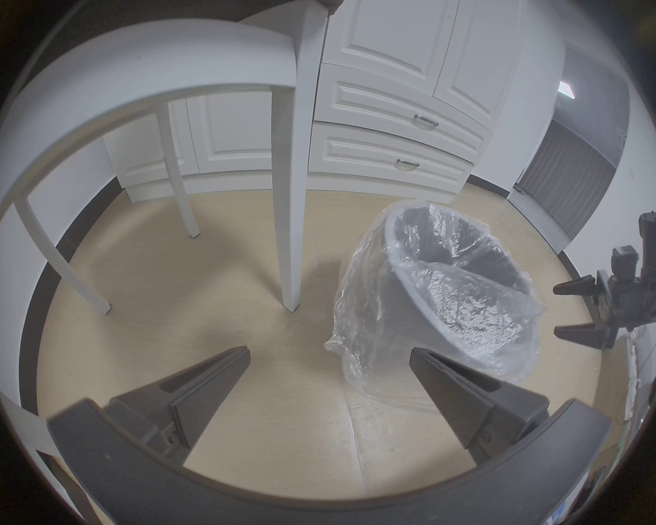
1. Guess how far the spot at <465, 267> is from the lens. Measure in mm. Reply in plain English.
Relative to the camera, the spot at <465, 267> sits at a depth of 229 millimetres.
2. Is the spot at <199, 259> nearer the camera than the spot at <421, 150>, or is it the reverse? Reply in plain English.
Looking at the spot at <199, 259> and the spot at <421, 150>, what sits nearer the lens is the spot at <199, 259>.
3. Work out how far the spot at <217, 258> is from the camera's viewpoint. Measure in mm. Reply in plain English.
Along the camera's viewing axis, the spot at <217, 258> is 407 millimetres out.
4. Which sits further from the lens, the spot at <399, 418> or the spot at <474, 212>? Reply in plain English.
As for the spot at <474, 212> and the spot at <399, 418>, the farther away is the spot at <474, 212>.
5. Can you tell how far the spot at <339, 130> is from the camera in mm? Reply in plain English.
Relative to the camera, the spot at <339, 130> sits at a depth of 505 millimetres.
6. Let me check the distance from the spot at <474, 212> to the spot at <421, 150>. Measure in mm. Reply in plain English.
The Euclidean distance from the spot at <474, 212> to the spot at <421, 150> measures 635 millimetres.
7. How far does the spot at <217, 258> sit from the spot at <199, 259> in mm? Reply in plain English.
A string stretched from the spot at <199, 259> to the spot at <217, 258> would measure 53 millimetres.
